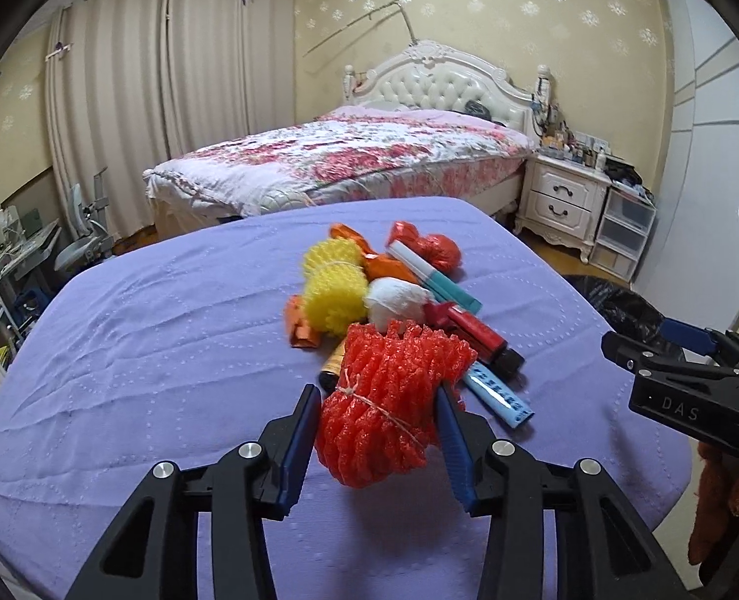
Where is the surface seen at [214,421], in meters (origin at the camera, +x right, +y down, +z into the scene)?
(-0.104, 0.079, 0.172)

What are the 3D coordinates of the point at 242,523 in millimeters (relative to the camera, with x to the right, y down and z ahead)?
(-26, 45, 46)

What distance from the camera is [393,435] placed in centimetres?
10.0

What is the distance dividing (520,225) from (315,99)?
258.7 cm

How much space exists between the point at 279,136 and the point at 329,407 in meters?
1.715

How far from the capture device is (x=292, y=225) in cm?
41.1

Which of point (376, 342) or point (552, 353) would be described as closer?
point (376, 342)

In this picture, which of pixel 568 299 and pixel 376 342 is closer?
pixel 376 342

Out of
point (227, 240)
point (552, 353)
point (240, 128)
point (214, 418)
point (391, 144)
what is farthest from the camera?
point (240, 128)

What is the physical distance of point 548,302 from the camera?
0.257 m

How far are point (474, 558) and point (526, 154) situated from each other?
5.824ft

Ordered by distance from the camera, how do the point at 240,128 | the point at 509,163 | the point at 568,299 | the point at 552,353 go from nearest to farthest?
the point at 552,353 → the point at 568,299 → the point at 509,163 → the point at 240,128

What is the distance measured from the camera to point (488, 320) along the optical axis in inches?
9.55

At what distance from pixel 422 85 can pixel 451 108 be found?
33.5 centimetres

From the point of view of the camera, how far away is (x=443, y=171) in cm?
93.7

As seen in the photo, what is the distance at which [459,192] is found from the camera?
1.075 metres

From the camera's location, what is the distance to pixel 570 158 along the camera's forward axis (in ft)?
4.787

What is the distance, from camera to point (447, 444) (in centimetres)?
8.6

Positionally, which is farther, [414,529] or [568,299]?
[568,299]

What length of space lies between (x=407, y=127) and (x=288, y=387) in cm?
174.1

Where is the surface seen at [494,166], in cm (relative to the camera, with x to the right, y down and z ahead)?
(56.7, -61.9, 121.3)

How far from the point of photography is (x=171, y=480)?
0.054 meters

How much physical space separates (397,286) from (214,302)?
19.1 cm
